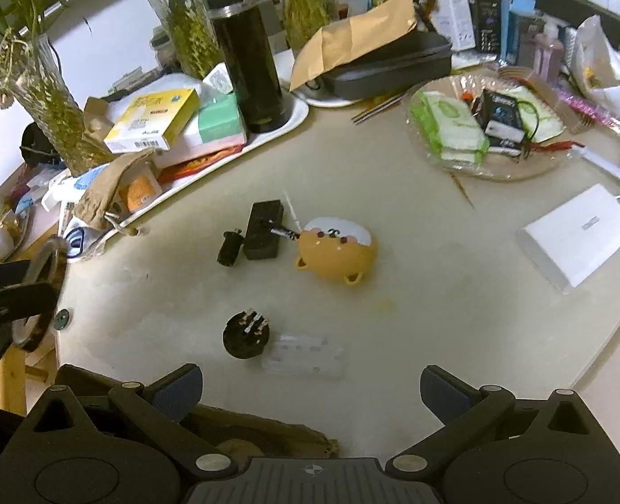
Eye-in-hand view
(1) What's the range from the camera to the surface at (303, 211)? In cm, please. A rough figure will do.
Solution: 37
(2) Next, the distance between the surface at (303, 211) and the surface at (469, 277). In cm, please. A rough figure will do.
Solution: 19
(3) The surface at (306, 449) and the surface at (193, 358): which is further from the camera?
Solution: surface at (193, 358)
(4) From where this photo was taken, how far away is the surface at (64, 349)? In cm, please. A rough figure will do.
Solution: 32
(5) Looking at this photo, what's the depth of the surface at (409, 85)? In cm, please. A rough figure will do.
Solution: 43
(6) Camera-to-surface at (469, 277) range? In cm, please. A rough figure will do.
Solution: 28
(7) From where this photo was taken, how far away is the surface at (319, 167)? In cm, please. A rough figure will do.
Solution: 40
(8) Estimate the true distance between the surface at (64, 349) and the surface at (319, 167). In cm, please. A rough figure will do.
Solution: 39
